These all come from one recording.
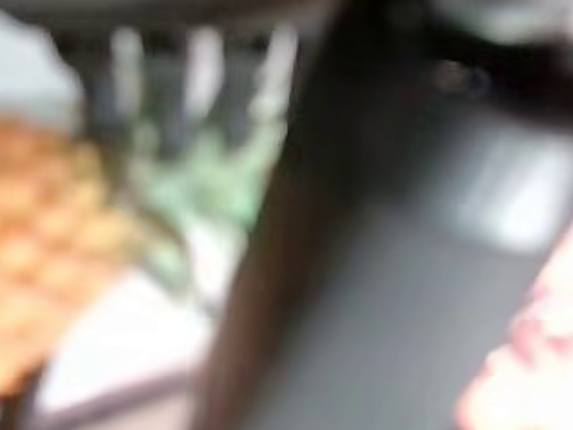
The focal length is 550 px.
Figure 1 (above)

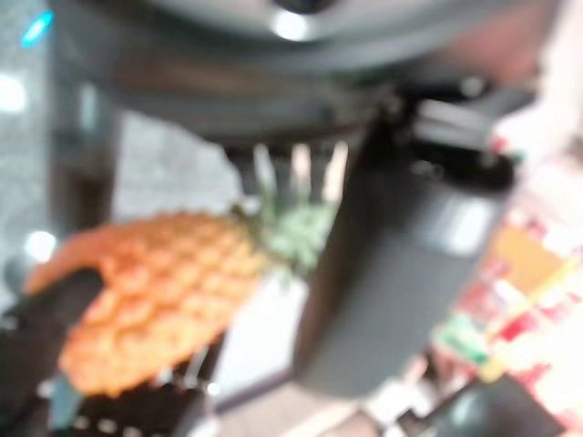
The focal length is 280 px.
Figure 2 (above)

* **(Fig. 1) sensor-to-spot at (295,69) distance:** 13.9 centimeters
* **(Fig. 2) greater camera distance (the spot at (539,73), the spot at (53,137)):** the spot at (53,137)
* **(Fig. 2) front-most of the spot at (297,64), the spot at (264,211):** the spot at (297,64)
